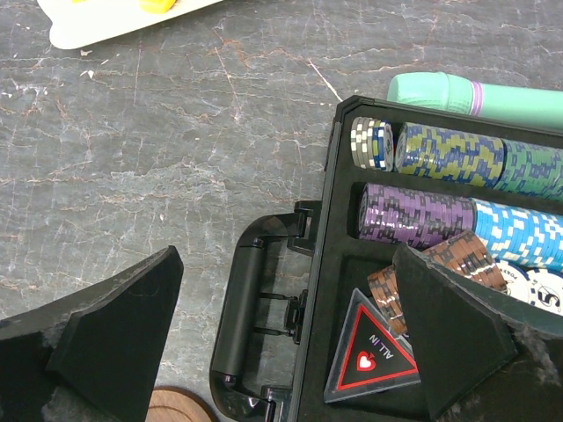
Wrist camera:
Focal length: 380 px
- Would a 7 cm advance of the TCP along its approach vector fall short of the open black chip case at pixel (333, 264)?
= No
